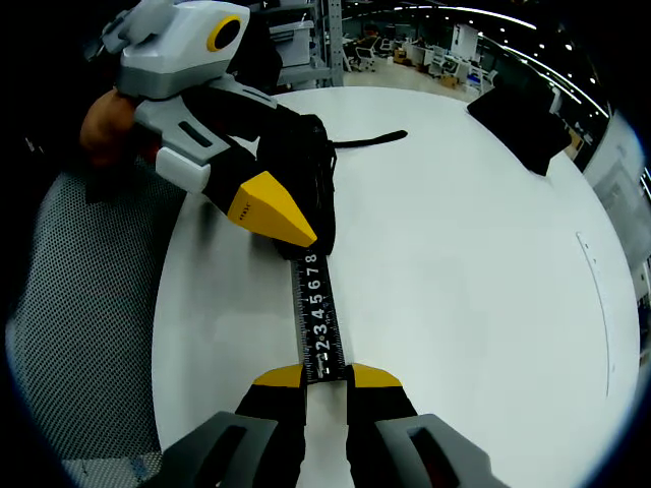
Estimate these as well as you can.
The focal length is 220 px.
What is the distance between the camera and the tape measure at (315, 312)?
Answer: 12.4 cm or so.
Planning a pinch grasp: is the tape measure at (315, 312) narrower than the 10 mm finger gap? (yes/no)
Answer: no
